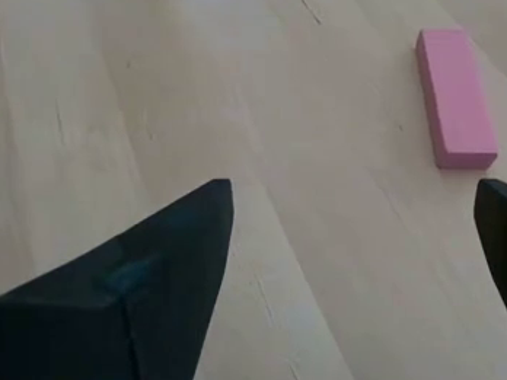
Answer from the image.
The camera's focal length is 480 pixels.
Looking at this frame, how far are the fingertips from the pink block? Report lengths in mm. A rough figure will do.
roughly 127 mm
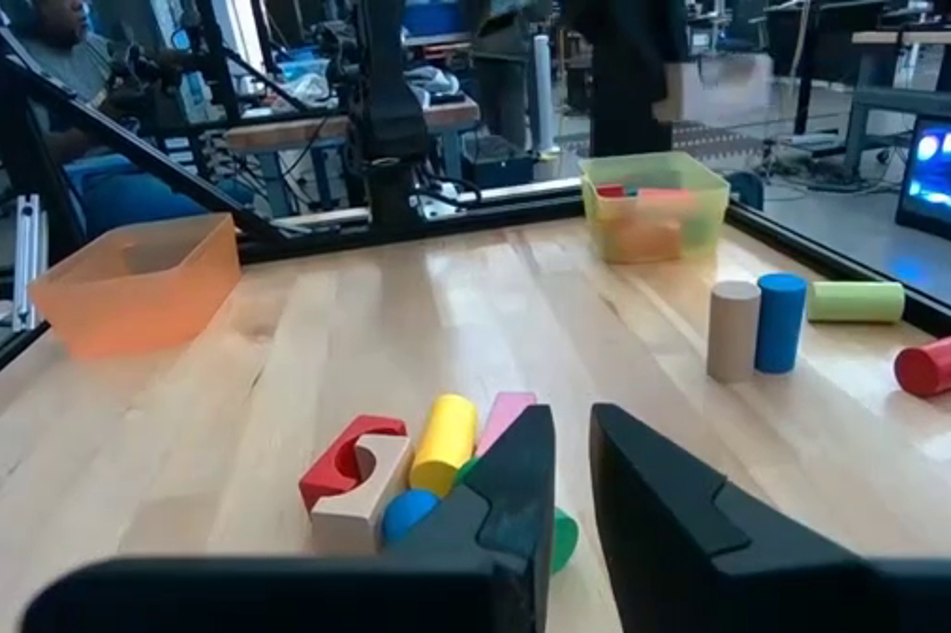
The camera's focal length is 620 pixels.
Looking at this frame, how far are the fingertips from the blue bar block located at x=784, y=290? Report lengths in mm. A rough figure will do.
roughly 318 mm
